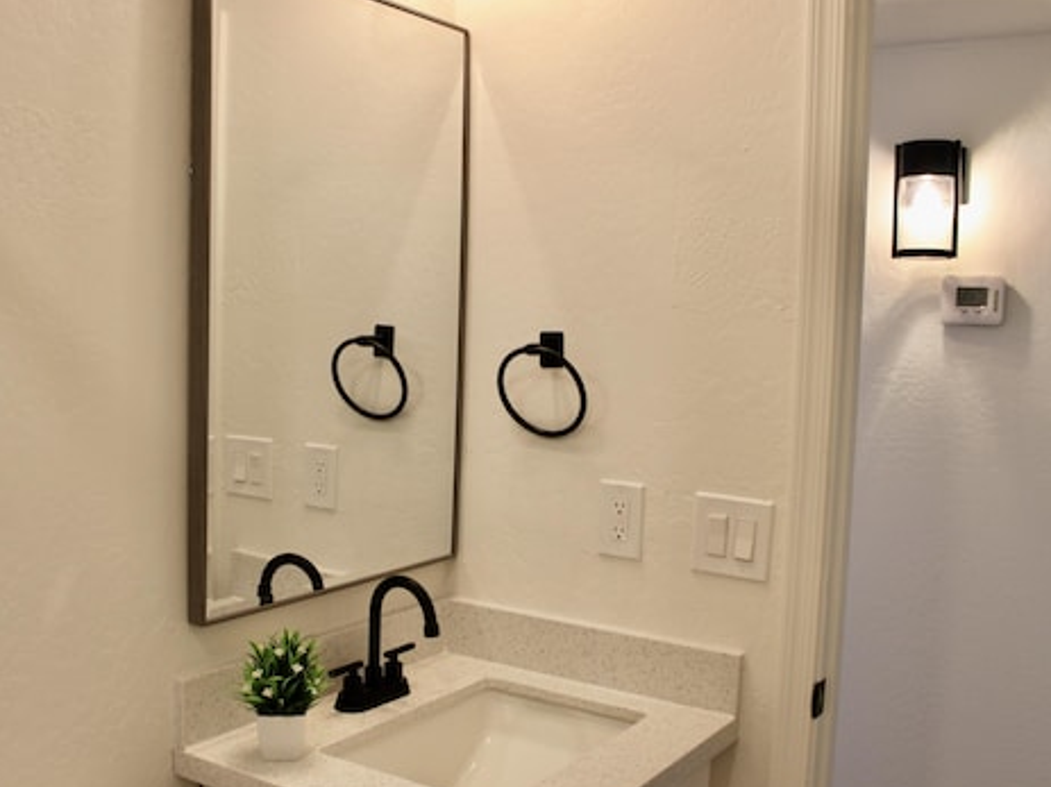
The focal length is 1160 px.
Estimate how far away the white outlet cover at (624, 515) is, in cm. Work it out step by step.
Edge pixels: (623, 481), (619, 558)
True size ≈ 13.1 cm
Apparent size = √((623 − 619)² + (558 − 481)²) = 77 px
Depth = focal length × true size / apparent size = 1160 × 13.1 / 77 = 197.4 cm
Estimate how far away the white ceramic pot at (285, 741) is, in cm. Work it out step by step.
Edge pixels: (256, 738), (308, 738)
True size ≈ 7.3 cm
Apparent size = 308 − 256 = 52 px
Depth = focal length × true size / apparent size = 1160 × 7.3 / 52 = 162.8 cm
